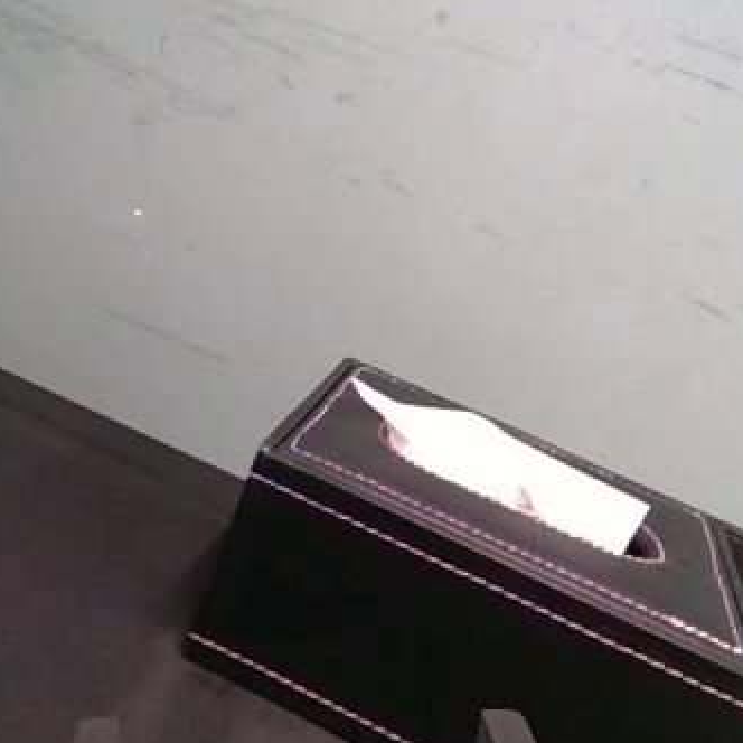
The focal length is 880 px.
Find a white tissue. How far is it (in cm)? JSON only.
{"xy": [455, 446], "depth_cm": 33.8}
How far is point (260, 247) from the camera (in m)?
0.69
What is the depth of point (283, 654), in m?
0.32
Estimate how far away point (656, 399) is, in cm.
63.1
